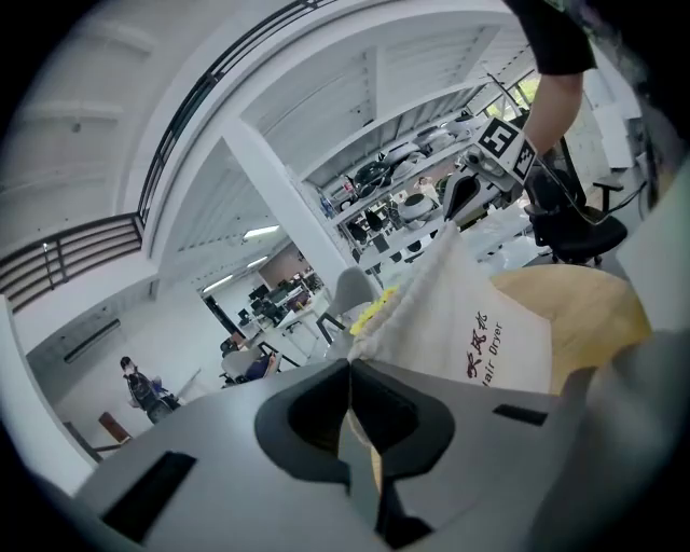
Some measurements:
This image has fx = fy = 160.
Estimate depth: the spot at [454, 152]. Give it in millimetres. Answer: roughly 871 millimetres
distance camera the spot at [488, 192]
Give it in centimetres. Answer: roughly 19.4 centimetres
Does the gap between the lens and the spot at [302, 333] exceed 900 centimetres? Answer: no
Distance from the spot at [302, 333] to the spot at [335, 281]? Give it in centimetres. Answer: roughly 303.5 centimetres
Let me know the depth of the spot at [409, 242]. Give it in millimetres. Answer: roughly 1188 millimetres
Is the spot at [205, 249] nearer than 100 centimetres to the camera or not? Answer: no
